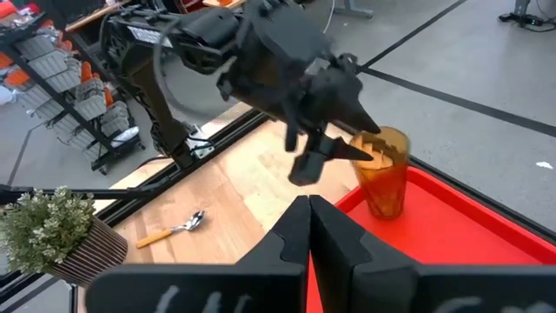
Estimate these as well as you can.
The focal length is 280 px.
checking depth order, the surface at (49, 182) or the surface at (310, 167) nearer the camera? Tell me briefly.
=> The surface at (310, 167).
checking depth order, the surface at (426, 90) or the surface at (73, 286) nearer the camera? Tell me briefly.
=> The surface at (73, 286).
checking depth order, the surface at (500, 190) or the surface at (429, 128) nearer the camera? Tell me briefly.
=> The surface at (500, 190).
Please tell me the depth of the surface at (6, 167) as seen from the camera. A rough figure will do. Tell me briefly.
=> Looks like 3.1 m.
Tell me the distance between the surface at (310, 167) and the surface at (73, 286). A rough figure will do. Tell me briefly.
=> About 0.7 m apart.
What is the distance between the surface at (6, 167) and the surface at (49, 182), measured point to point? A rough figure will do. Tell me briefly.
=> It comes to 1.0 m.
